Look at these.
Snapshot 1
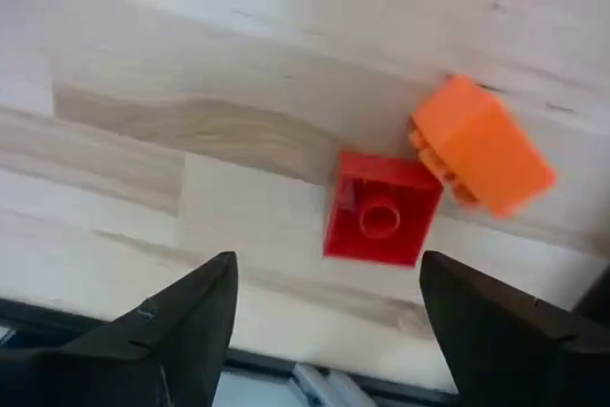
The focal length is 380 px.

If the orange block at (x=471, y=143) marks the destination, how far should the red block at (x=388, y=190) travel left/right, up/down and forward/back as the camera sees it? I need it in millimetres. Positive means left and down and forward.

(-18, -12, -19)

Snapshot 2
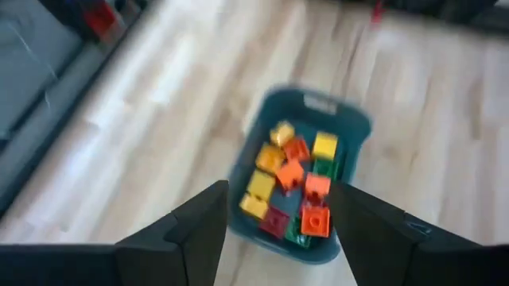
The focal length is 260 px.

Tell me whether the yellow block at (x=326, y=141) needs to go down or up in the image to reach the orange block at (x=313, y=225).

down

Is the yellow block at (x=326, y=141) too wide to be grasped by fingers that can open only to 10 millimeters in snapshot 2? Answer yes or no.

Yes.

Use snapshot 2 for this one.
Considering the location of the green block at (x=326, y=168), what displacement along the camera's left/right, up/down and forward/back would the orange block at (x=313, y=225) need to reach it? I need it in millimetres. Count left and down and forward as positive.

(-27, -67, +43)

